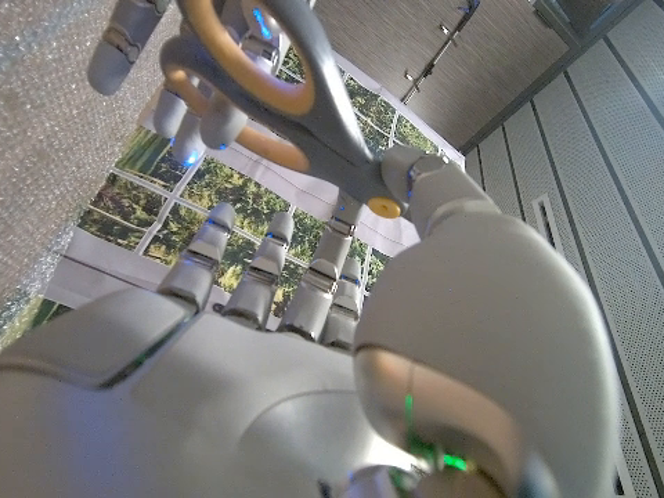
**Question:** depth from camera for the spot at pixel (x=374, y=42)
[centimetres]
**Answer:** about 184.4 cm

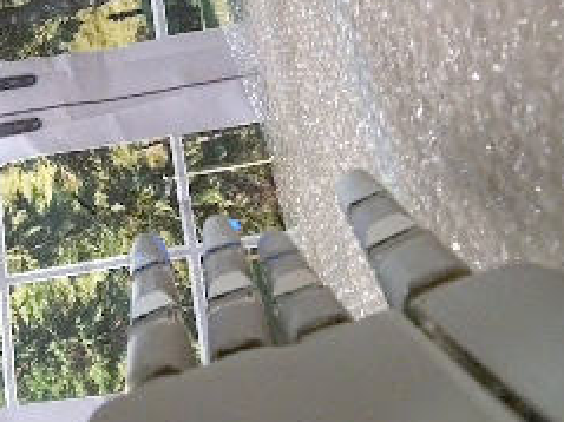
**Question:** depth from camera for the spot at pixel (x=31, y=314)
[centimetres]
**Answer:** about 48.0 cm

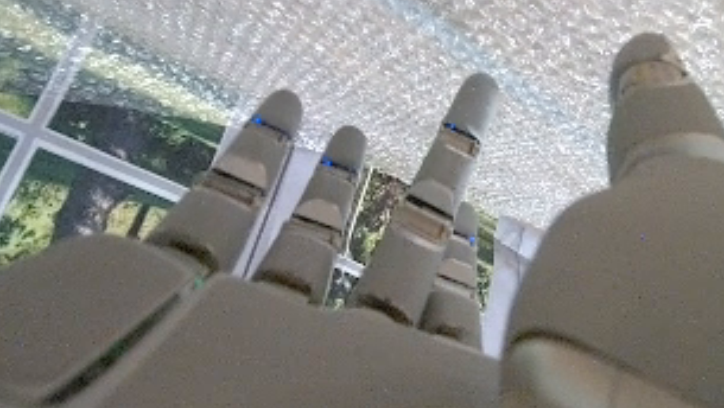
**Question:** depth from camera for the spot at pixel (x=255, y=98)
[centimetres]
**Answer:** about 45.7 cm

